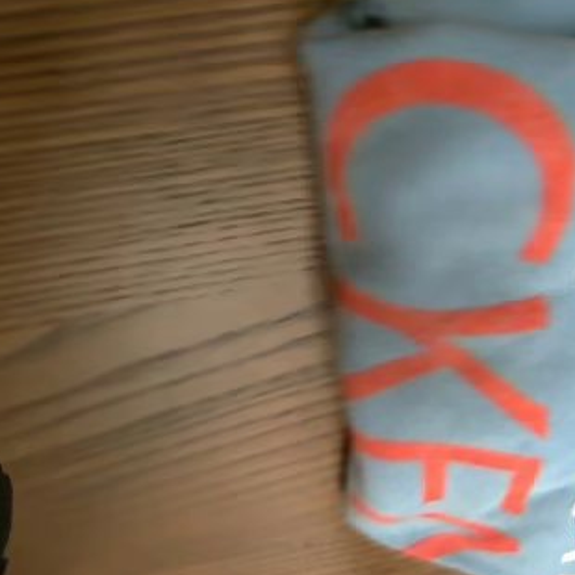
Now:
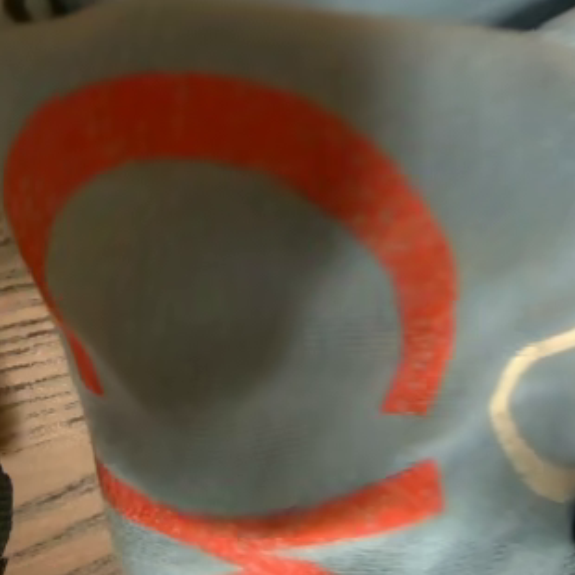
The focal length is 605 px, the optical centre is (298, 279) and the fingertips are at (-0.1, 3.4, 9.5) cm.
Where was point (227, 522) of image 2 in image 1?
[419, 315]
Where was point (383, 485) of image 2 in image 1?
[514, 304]
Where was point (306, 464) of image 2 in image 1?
[471, 285]
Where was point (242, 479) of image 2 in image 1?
[431, 289]
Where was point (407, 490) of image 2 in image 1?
[528, 310]
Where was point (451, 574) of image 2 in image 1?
[548, 368]
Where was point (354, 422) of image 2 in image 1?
[502, 263]
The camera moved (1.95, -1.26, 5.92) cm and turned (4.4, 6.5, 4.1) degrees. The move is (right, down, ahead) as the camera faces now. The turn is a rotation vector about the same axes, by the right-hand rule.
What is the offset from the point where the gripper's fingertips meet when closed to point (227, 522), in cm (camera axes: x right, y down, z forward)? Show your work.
In image 1: (419, 315)
Lens distortion: small
Corrected for the turn = (419, 315) rotated by (-4.4, -6.5, -4.1) degrees = (353, 355)
Disparity in y = 355 - 522 = -167 px
Pixels from centre = 355 - 279 = 76 px
Depth = (focal length × move down - pixels from centre × move ahead) / disparity = (605 × (-1.26) - 76 × 5.92) / (-167) = (-762.3 - 449.92) / (-167) = -1212.22 / (-167) = 7.3 cm
Right of the camera = (x - centre x) × depth / focal length = (227 - 298) × 7.3 / 605 = -0.9 cm
Down from the camera = (y - centre y) × depth / focal length = (522 - 279) × 7.3 / 605 = 2.9 cm
From the fingertips = (right, down, depth) - fingertips = (-0.9, 2.9, 7.3) - (-0.1, 3.4, 9.5) = (-0.8, -0.5, -2.2) cm
Would the fingertips close on that exact spot? maybe
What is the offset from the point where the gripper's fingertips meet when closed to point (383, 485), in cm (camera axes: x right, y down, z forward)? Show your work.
In image 1: (514, 304)
Lens distortion: small
Corrected for the turn = (514, 304) rotated by (-4.4, -6.5, -4.1) degrees = (443, 336)
Disparity in y = 336 - 485 = -149 px
Pixels from centre = 336 - 279 = 57 px
Depth = (focal length × move down - pixels from centre × move ahead) / disparity = (605 × (-1.26) - 57 × 5.92) / (-149) = (-762.3 - 337.44) / (-149) = -1099.74 / (-149) = 7.4 cm
Right of the camera = (x - centre x) × depth / focal length = (383 - 298) × 7.4 / 605 = 1.0 cm
Down from the camera = (y - centre y) × depth / focal length = (485 - 279) × 7.4 / 605 = 2.5 cm
From the fingertips = (right, down, depth) - fingertips = (1.0, 2.5, 7.4) - (-0.1, 3.4, 9.5) = (1.1, -0.9, -2.1) cm
Would the fingertips close on that exact spot? maybe
